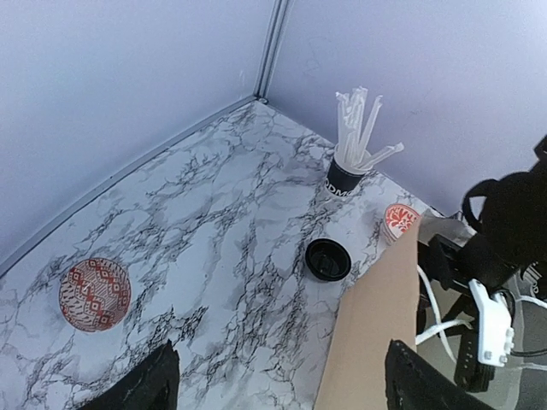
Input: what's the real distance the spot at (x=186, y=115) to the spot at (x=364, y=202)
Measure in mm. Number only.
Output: 481
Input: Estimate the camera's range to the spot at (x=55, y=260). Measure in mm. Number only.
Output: 405
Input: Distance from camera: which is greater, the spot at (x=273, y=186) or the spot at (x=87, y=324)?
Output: spot at (x=273, y=186)
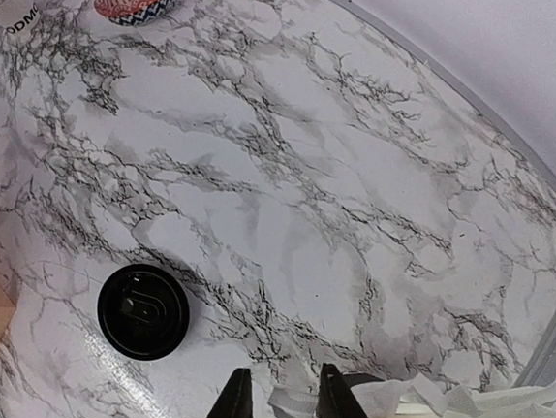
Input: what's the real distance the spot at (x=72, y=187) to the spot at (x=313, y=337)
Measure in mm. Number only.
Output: 305
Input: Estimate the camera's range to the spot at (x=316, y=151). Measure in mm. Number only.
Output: 343
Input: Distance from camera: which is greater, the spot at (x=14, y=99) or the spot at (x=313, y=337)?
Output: spot at (x=14, y=99)
